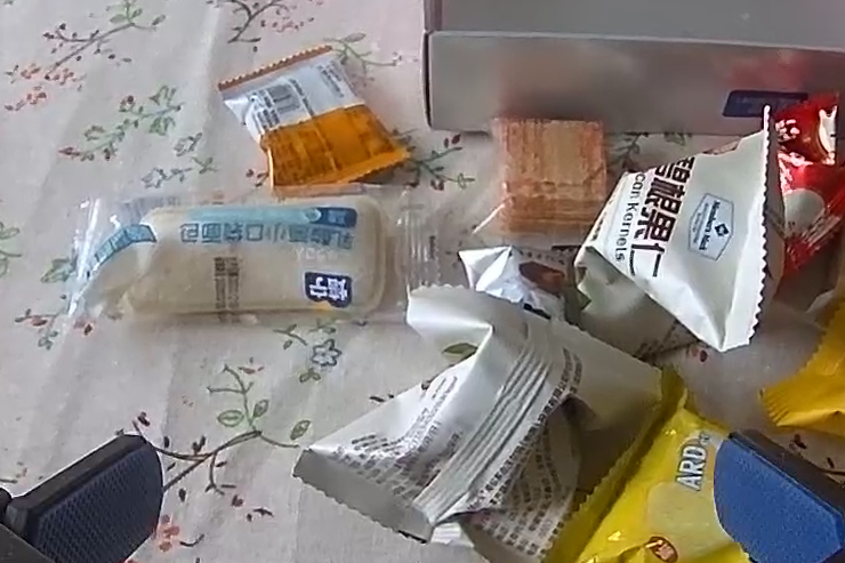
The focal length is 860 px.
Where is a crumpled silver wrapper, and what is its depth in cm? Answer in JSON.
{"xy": [475, 429], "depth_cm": 20.3}
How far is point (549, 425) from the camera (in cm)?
21.5
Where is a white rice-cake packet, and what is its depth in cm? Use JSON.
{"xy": [247, 258], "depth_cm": 26.7}
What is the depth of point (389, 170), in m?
0.31
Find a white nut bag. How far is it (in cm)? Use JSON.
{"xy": [703, 235], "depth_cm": 22.7}
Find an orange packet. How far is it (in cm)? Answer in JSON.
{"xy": [315, 133], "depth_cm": 30.8}
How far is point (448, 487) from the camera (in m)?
0.21
